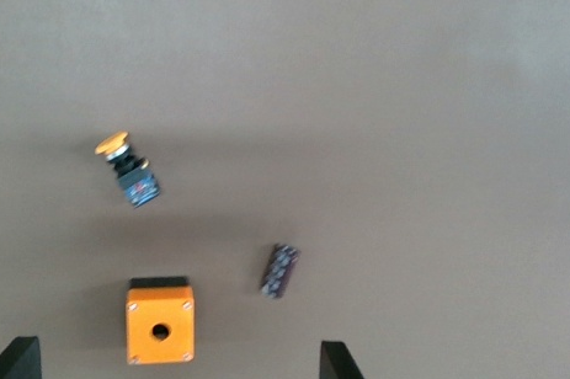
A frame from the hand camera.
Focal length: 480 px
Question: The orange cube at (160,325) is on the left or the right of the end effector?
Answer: Left.

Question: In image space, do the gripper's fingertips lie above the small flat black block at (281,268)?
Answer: No.

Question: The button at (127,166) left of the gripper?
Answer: Yes.

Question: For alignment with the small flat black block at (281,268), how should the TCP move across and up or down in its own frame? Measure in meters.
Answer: Right by 0.093 meters / down by 0.096 meters.

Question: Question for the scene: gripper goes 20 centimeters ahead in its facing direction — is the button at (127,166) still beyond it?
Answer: Yes.

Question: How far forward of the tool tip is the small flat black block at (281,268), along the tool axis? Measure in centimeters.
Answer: 40.3 centimeters.

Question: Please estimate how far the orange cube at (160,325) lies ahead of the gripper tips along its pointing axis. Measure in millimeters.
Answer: 365 millimeters.

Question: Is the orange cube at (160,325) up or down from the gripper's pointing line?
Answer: Down.

